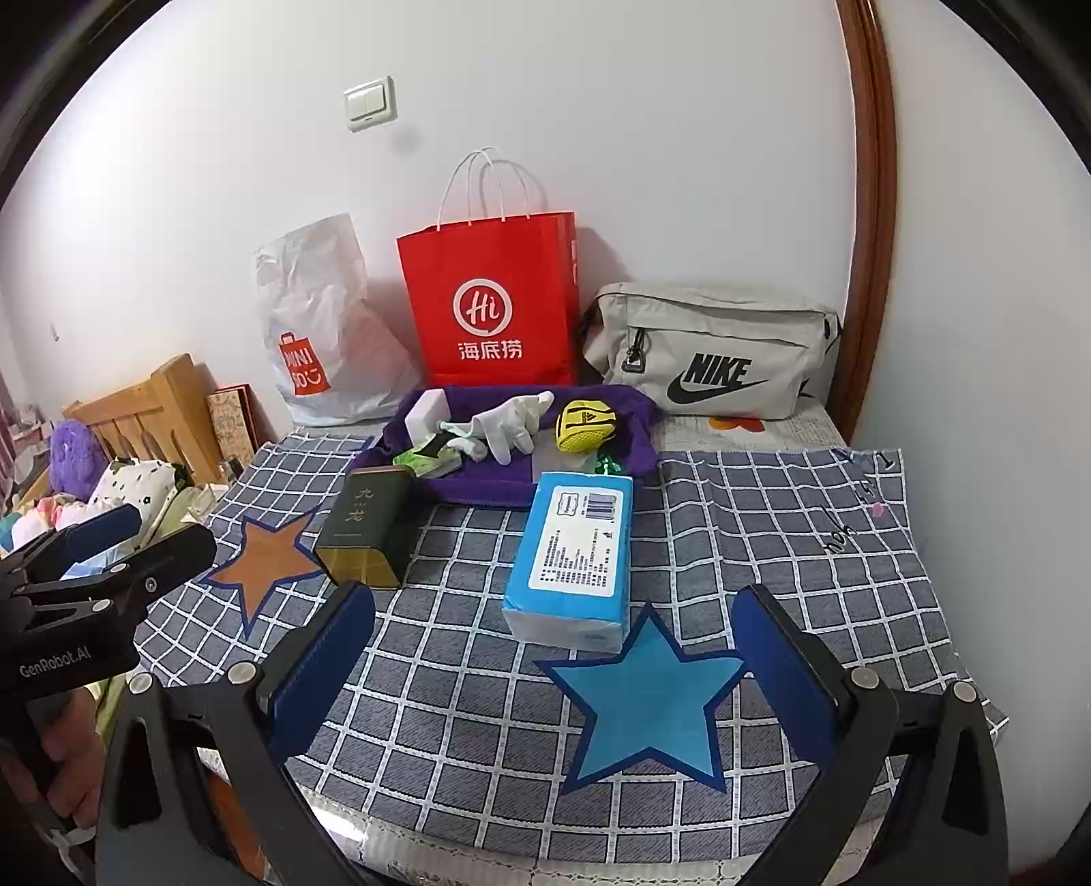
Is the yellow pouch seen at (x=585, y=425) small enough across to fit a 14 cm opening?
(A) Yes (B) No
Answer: A
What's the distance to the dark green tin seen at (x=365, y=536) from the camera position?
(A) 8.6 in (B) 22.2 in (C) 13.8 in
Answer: C
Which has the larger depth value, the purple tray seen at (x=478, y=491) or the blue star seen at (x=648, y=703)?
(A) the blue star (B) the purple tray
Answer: B
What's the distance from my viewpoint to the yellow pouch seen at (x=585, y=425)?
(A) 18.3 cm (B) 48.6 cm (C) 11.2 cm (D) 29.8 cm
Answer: B
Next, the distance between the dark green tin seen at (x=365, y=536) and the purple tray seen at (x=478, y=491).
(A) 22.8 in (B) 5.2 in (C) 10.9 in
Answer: B
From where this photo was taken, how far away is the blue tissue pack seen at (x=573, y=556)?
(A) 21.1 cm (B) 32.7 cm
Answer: B
